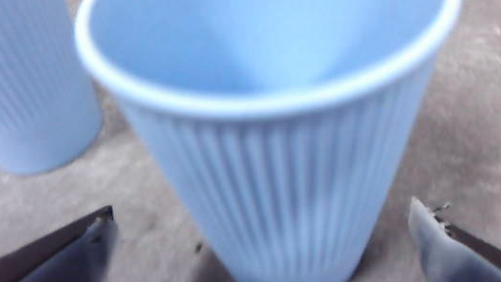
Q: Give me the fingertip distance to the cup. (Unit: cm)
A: About 6.7 cm.
